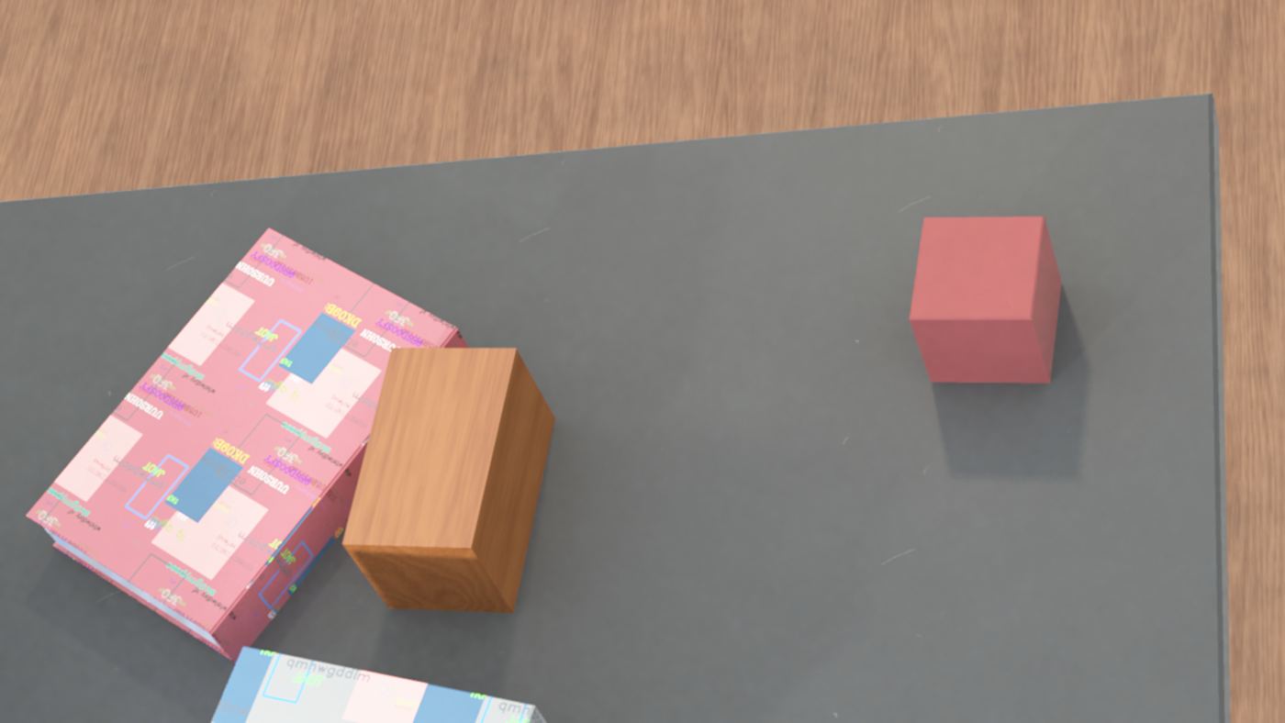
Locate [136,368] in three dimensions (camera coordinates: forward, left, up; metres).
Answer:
(1.374, 0.239, -0.003)

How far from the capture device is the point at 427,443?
48.56 inches

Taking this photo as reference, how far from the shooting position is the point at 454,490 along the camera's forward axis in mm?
1217

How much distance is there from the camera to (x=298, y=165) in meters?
2.447

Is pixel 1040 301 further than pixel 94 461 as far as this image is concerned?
No

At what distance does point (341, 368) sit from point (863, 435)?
0.238 metres

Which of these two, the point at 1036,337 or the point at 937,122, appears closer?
the point at 1036,337

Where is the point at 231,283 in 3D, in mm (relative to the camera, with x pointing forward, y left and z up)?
(1348, 190, 36)

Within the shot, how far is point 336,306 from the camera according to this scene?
52.13 inches

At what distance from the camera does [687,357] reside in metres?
1.294

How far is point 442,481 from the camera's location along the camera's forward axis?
4.006 ft

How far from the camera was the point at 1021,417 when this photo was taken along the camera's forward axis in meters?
1.232

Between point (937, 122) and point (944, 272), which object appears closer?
point (944, 272)

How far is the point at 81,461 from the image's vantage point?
1.316 metres

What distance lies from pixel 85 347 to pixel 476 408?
0.819ft

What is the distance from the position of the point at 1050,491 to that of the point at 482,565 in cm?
23.8

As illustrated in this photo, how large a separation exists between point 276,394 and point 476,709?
236 millimetres
